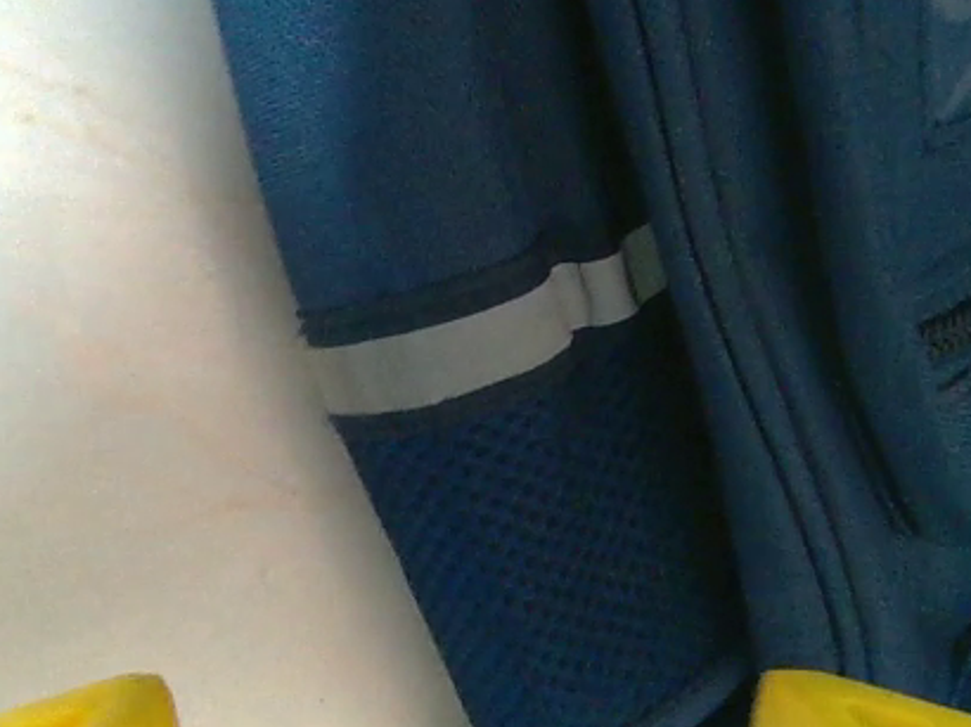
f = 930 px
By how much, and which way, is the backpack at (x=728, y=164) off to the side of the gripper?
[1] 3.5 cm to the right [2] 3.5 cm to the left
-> 1
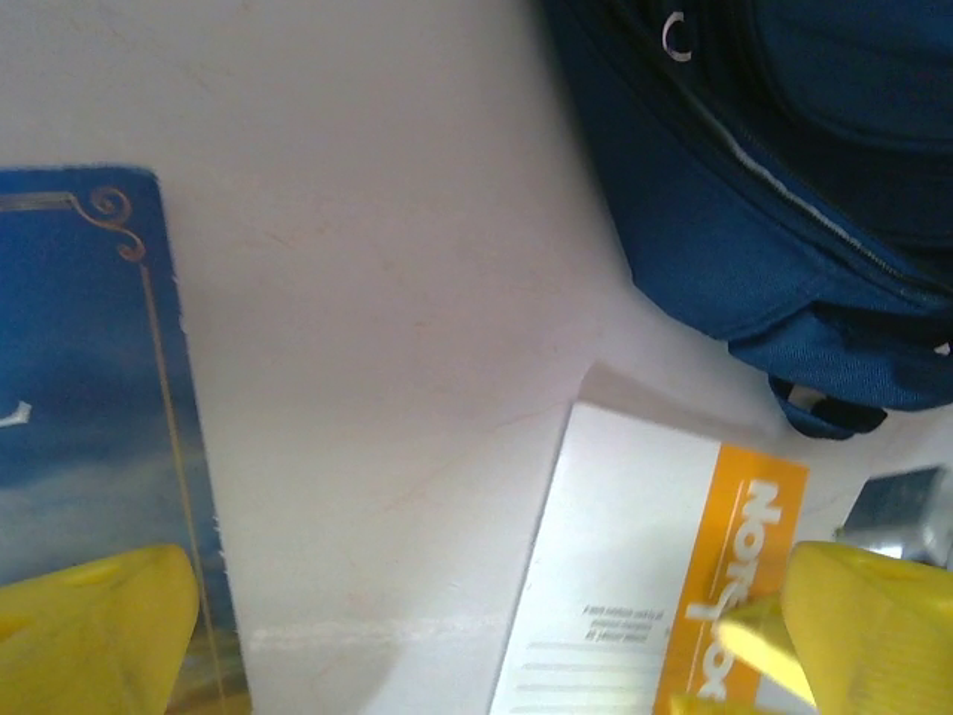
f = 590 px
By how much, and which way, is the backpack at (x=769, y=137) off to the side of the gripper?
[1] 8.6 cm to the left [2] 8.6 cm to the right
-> 2
